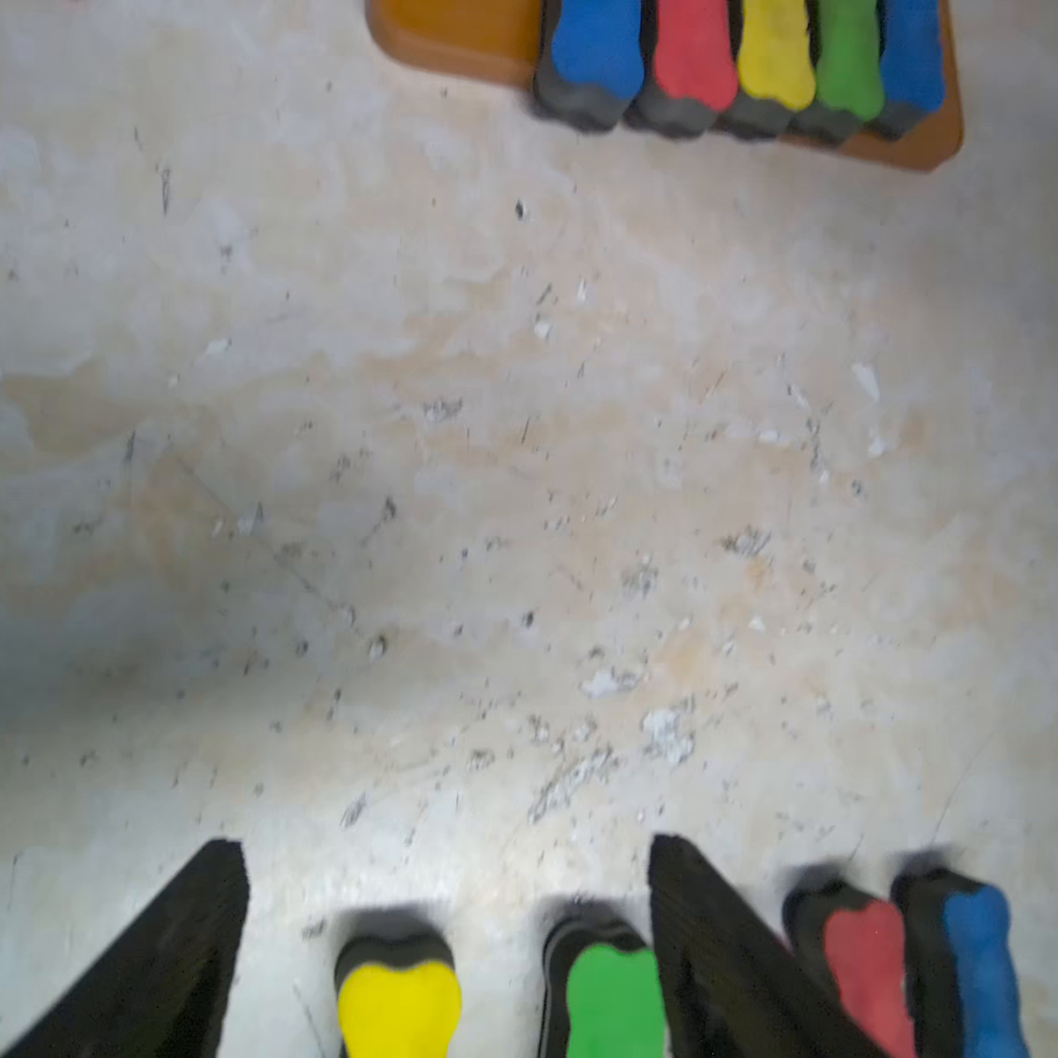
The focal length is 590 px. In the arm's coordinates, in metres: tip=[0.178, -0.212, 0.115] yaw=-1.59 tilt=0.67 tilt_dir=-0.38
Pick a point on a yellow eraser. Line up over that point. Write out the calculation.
Yellow eraser: at (400, 1002)
Going straight down, the gripper lands at: (370, 742)
Offset right in the image ~ 0.008 m
Offset up in the image ~ -0.067 m
Image right, in the arm's axes = (cos(yaw), sin(yaw)) = (cos(-1.59), sin(-1.59)) = (-0.019, -1.000)
Image up, in the arm's axes = (-sin(yaw), cos(yaw)) = (1.000, -0.019)
Move = offset right * image right + offset up * image up = 0.008 * (-0.019, -1.000) + (-0.067) * (1.000, -0.019) = (-0.067, -0.007) m
New position = tip + move = (0.178, -0.212) + (-0.067, -0.007) = (0.111, -0.219) m
Length of the move = sqrt((-0.067)**2 + (-0.007)**2) = 0.067 m
Lined up to begin with (within 0.02 m)? 0.067 >= 0.02, so no
